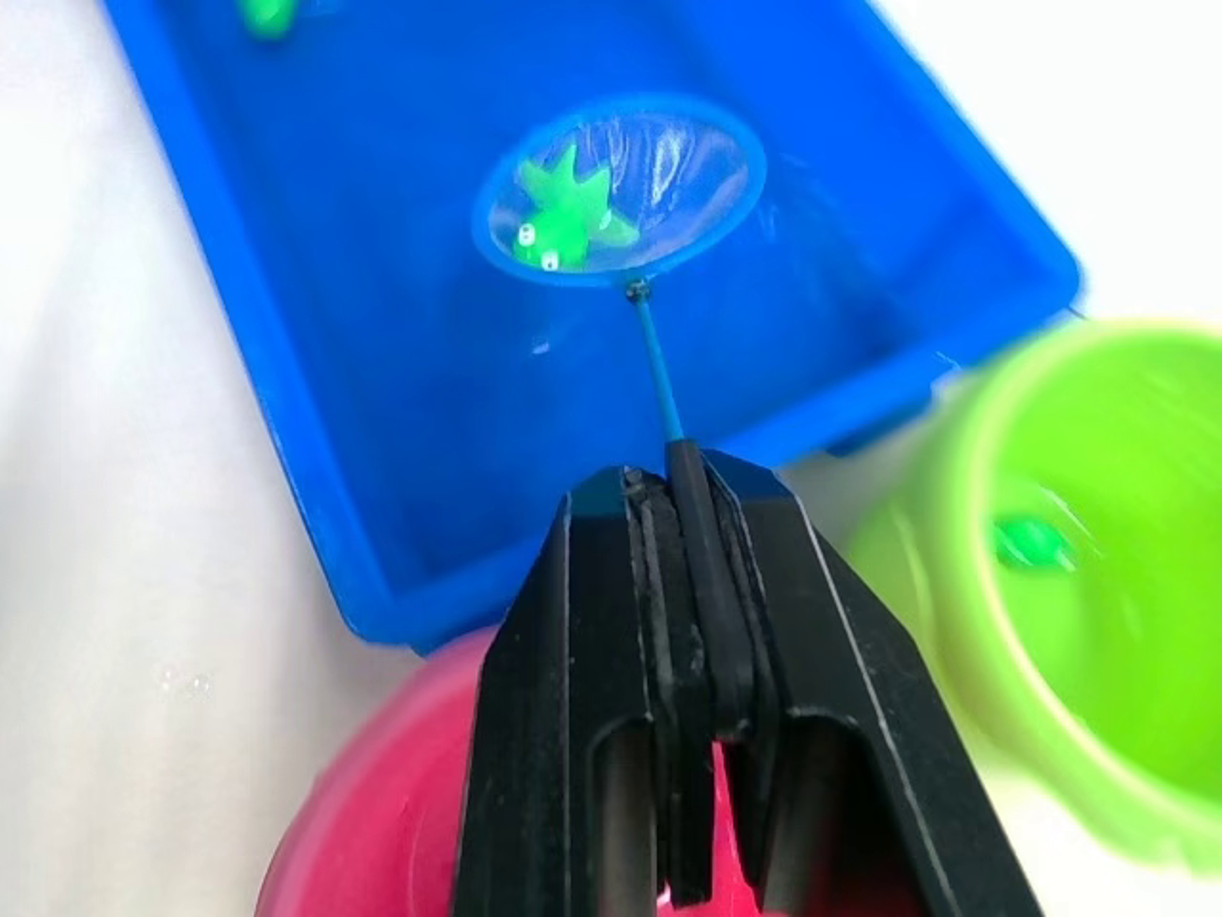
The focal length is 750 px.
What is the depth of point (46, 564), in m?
0.219
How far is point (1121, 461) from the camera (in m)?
0.195
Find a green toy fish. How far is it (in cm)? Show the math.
Pixel: (575, 214)
Opposite edges: (541, 167), (584, 261)
Apparent size = √((584 - 541)² + (261 - 167)²) = 103 px
Actual size ≈ 2.7 cm
Depth = focal length · actual size / apparent size = 750 · 2.7 / 103 = 19.7 cm
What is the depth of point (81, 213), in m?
0.256
